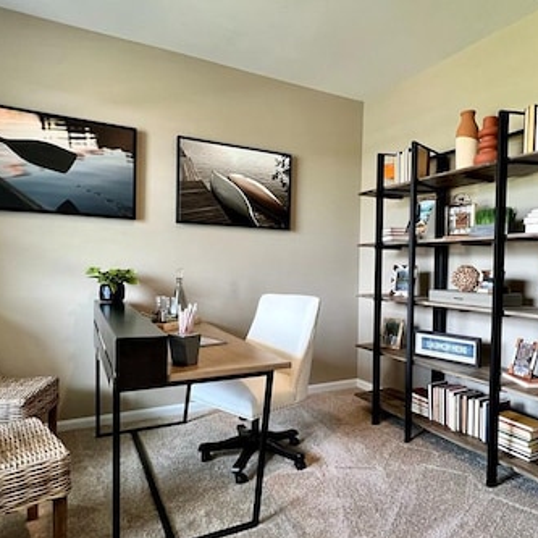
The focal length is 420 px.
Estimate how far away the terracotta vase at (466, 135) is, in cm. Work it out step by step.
Edge pixels: (467, 109), (465, 168)
Physical span ≈ 34.5 cm
Apparent span = √((467 - 465)² + (168 - 109)²) = 59 px
Depth = focal length · physical span / apparent span = 420 · 34.5 / 59 = 245.6 cm
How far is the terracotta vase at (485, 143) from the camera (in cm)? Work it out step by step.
Edge pixels: (491, 115), (485, 164)
Physical span ≈ 27.5 cm
Apparent span = √((491 - 485)² + (164 - 115)²) = 49 px
Depth = focal length · physical span / apparent span = 420 · 27.5 / 49 = 235.7 cm
